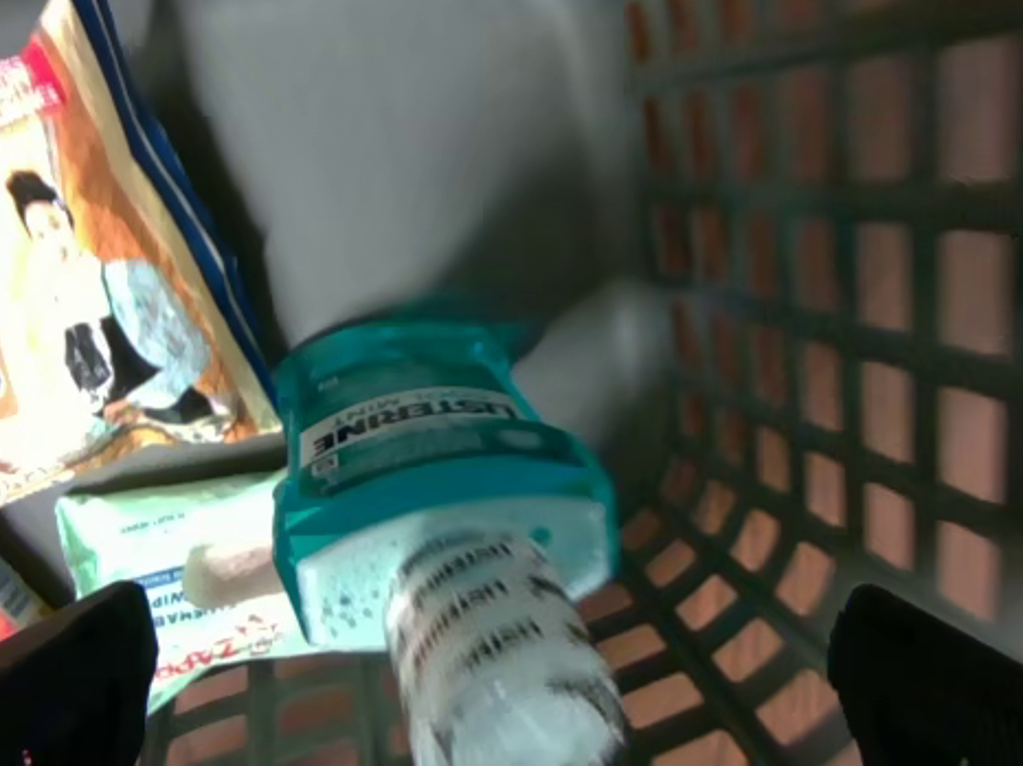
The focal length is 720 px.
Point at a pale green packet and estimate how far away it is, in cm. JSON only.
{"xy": [128, 532], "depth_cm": 23.3}
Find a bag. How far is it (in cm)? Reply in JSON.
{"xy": [16, 319], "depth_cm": 18.8}
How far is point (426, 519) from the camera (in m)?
0.13
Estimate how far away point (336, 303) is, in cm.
24.7
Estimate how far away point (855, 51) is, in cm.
15.4
